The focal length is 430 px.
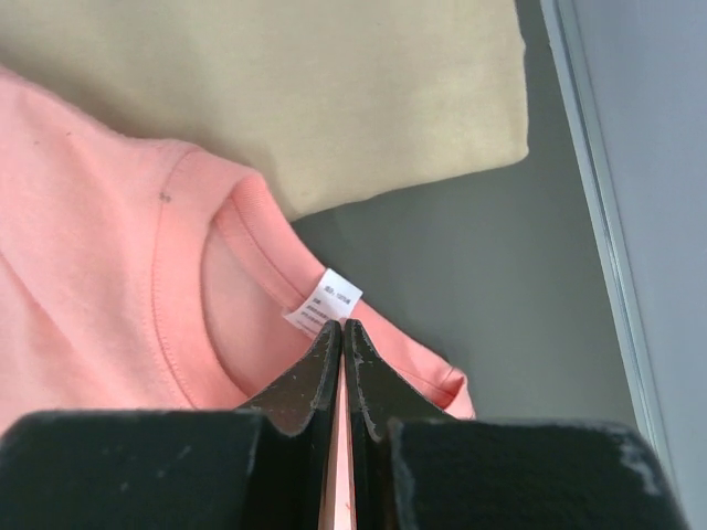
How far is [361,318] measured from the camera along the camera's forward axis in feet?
0.691

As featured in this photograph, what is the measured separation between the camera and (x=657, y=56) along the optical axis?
0.750 ft

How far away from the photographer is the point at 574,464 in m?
0.032

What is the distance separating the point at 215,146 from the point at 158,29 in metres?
0.046

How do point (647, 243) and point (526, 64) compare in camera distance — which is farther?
point (647, 243)

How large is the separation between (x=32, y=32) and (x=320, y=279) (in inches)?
5.42

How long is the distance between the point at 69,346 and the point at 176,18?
0.465 feet

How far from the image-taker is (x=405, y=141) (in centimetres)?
17.6

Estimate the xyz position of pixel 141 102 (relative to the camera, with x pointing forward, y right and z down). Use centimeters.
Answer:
(15.8, -7.8, -6.2)

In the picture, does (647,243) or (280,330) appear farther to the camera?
(647,243)

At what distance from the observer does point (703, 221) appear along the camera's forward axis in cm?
24.3

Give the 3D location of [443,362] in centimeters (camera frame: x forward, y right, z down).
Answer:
(22.5, 4.7, 4.9)

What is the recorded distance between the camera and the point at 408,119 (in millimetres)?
173

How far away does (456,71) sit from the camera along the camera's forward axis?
0.568 feet

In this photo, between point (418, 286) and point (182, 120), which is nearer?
point (182, 120)

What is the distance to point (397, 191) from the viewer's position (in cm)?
21.1

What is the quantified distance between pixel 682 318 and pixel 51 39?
1.212 feet

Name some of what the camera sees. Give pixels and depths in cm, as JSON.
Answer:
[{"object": "white label", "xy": [323, 301], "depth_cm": 19.5}]
